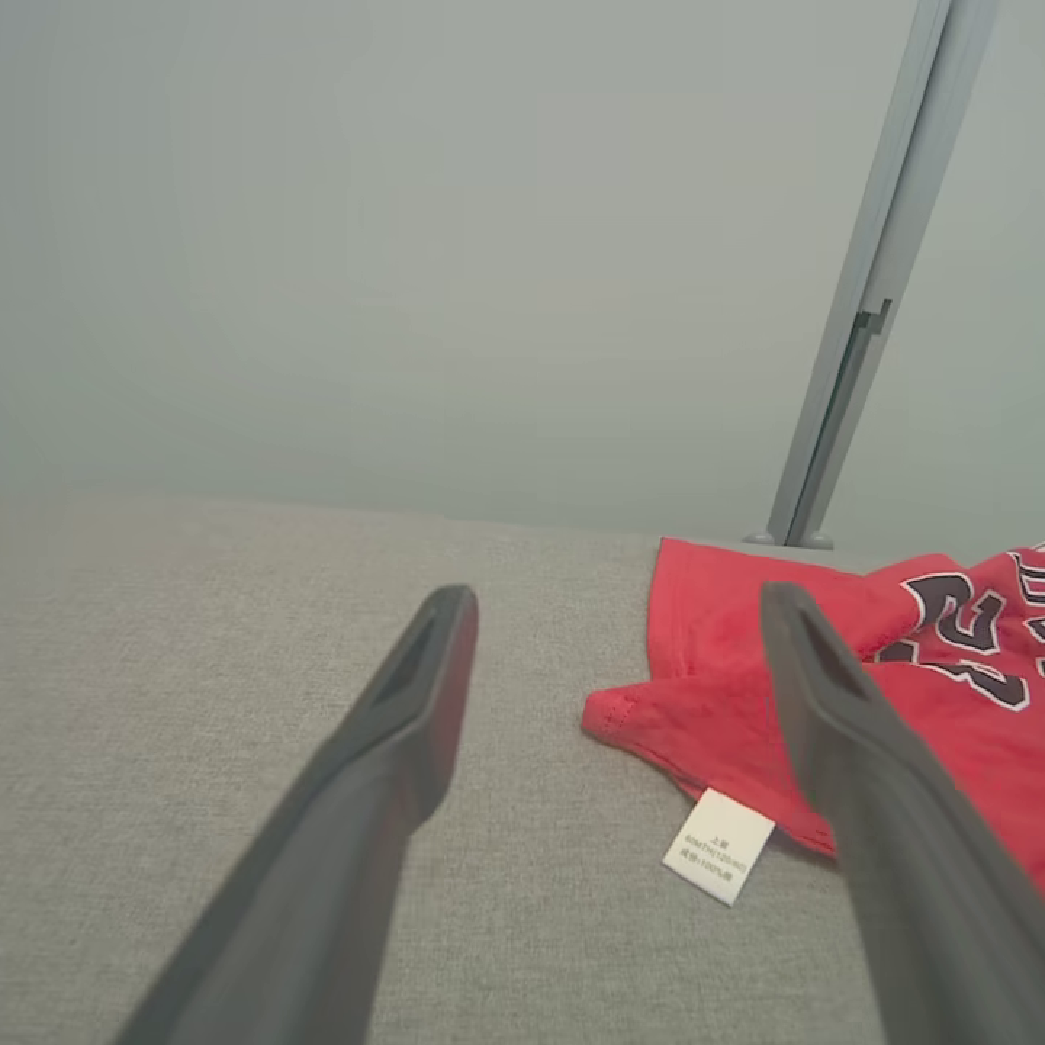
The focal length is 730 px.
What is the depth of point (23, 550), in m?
0.34
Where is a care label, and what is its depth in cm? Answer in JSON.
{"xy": [723, 836], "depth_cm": 23.5}
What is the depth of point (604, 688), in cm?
30.1
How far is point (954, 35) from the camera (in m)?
0.61
